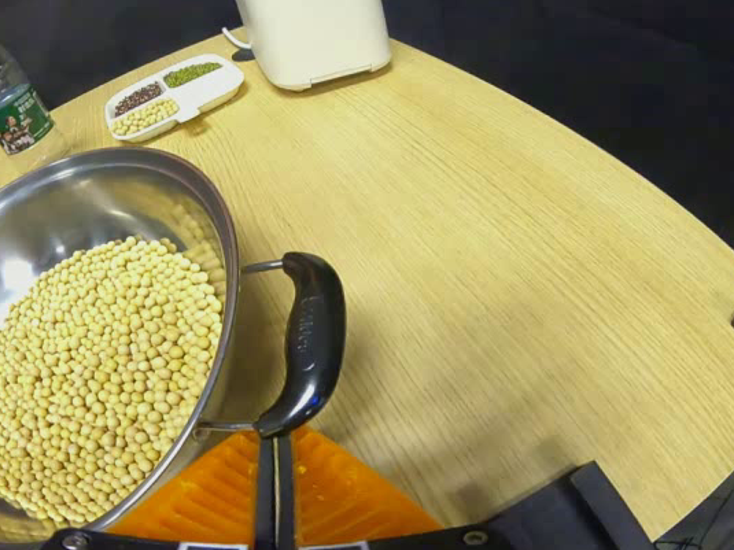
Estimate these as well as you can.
is the camera less than 0.17 metres away from pixel (x=318, y=449)
Answer yes or no. Yes
Is there a wooden table in this image? Answer yes or no. Yes
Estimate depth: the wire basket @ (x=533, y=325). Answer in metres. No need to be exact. No wire basket in view
How much distance lies between pixel (x=581, y=450) and the steel pot @ (x=47, y=343), point to point, in metres? No need to be exact. 0.29
